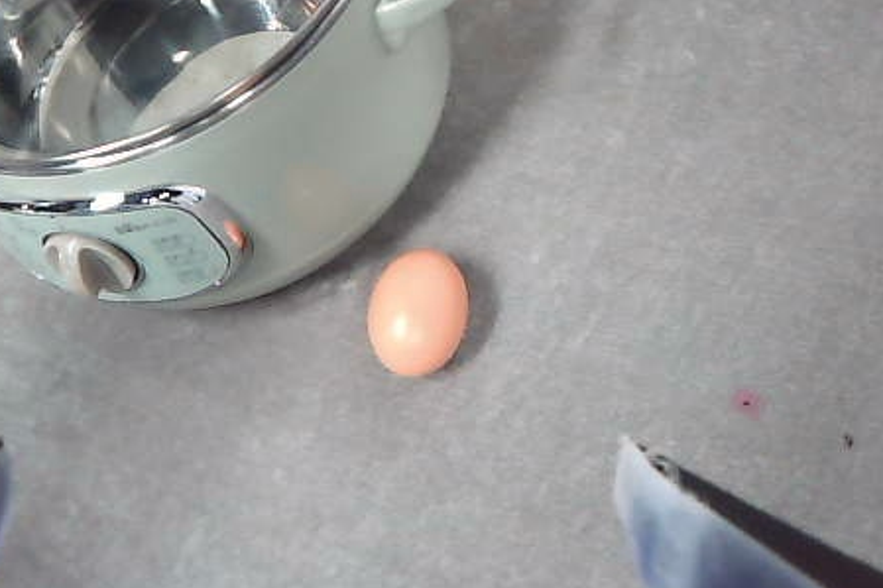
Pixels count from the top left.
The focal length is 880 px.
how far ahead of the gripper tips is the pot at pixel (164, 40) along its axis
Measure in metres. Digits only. 0.395
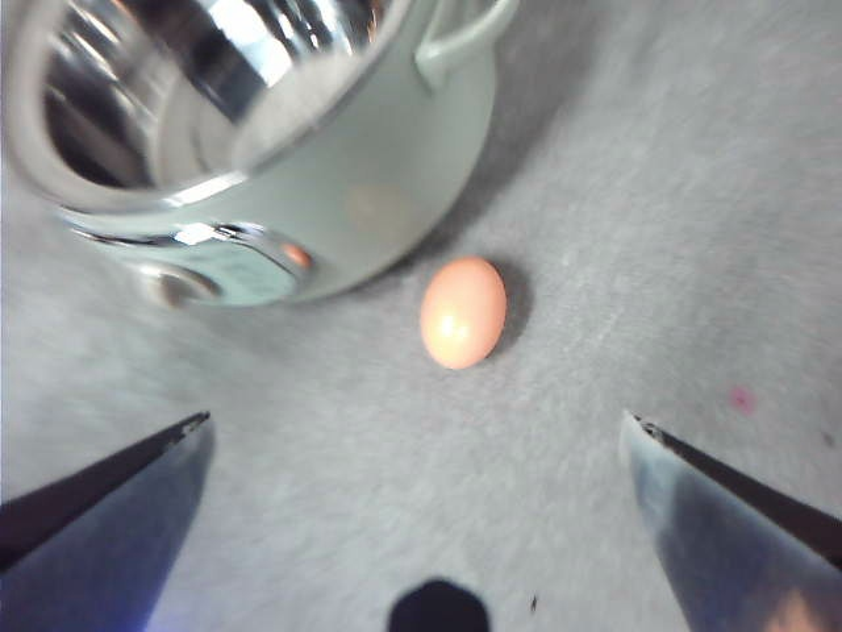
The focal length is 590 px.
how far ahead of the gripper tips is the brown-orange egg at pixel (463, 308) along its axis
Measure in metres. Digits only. 0.158
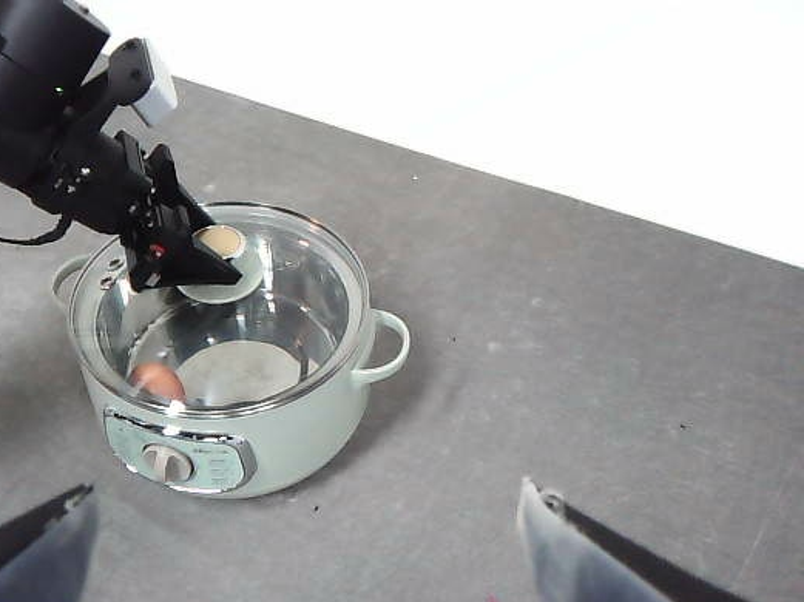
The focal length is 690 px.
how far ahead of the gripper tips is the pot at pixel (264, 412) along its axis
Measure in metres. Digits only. 0.332
